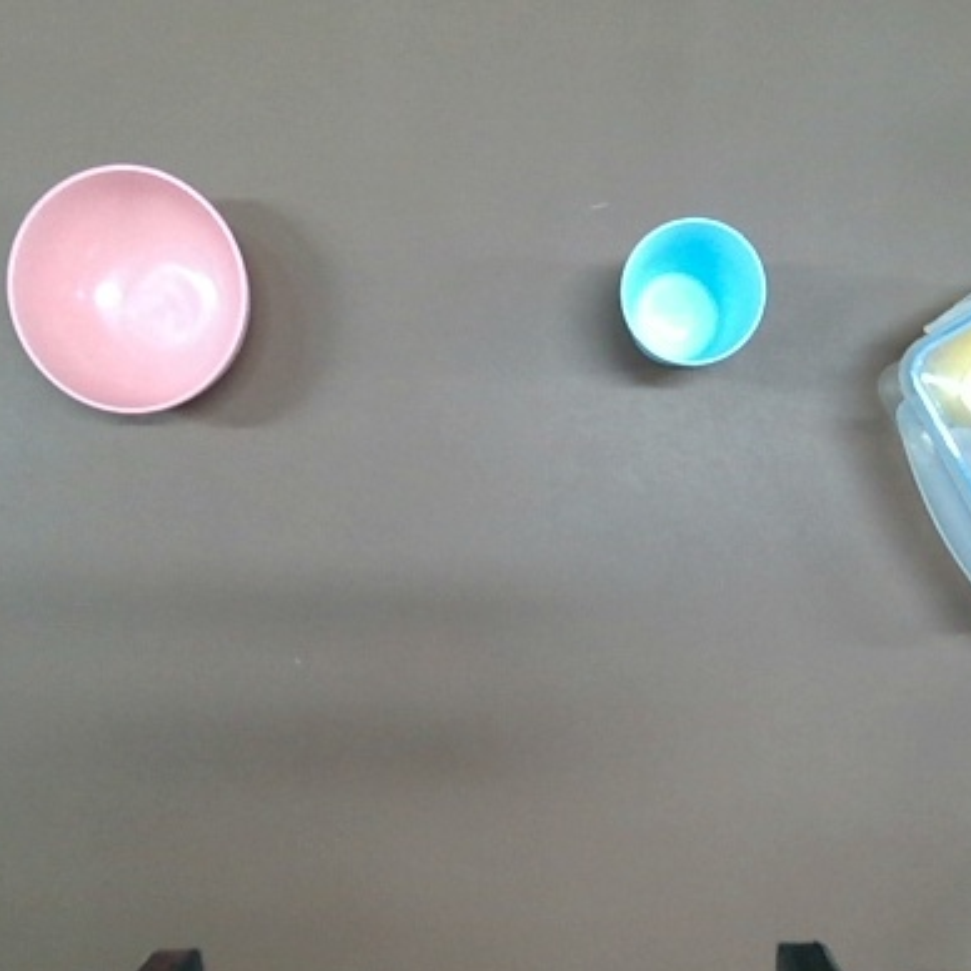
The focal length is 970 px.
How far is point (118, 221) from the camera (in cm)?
55.6
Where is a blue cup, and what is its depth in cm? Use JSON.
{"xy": [694, 276], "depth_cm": 57.7}
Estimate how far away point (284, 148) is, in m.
0.579
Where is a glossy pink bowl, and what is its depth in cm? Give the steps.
Location: (128, 274)
Endpoints: (128, 166), (128, 411)
Span in the image = 411 - 166 = 245 px
True span ~ 13.5 cm
Distance from the camera = focal length * true span / span in the image = 970 * 13.5 / 245 = 53.4 cm
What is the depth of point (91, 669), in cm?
61.4
